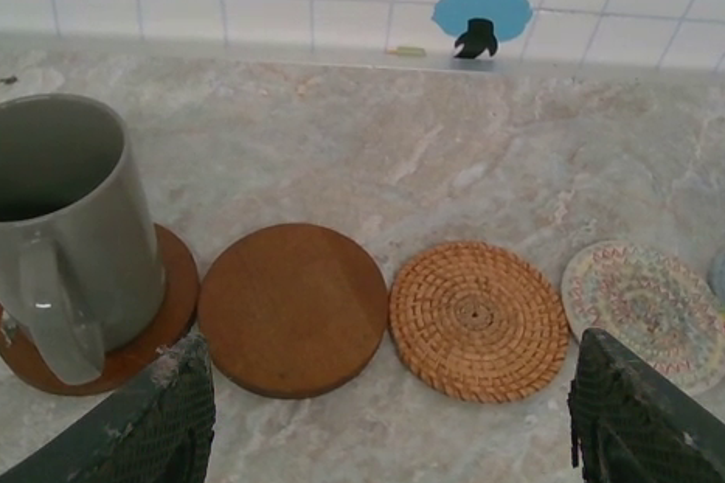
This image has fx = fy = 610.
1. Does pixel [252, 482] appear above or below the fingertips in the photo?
In the photo, pixel [252, 482] is below the fingertips.
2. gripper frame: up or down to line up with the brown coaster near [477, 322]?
In the end effector's frame, pointing straight at the brown coaster near [477, 322] requires the gripper to move down.
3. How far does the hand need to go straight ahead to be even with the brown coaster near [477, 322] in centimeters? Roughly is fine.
About 20 centimeters, forward only.
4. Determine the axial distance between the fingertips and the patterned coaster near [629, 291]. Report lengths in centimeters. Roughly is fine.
The patterned coaster near [629, 291] is 23 centimeters ahead.
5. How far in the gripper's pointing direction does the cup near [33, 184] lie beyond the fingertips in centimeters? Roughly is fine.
Approx. 19 centimeters.
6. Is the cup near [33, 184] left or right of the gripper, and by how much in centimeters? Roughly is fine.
About 18 centimeters to the left, I think.
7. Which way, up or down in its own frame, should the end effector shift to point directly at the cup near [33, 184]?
In the end effector's frame, the vertical direction toward the cup near [33, 184] is down.
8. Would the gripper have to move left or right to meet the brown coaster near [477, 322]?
I'd say right.
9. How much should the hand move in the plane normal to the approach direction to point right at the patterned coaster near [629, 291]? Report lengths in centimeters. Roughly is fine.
Go 15 centimeters to the right and 18 centimeters down.
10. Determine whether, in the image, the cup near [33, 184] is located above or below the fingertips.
The cup near [33, 184] appears above the fingertips in the image.
